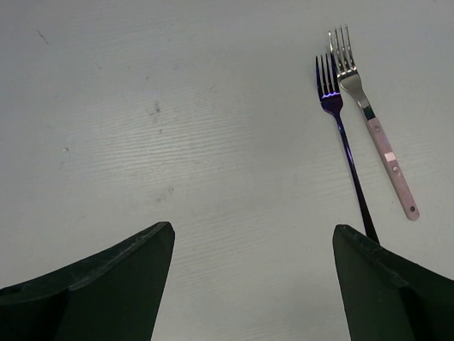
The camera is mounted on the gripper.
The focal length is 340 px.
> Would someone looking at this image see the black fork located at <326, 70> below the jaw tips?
no
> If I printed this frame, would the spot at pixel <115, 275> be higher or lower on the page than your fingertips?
lower
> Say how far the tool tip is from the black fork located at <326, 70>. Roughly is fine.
approx. 26 centimetres
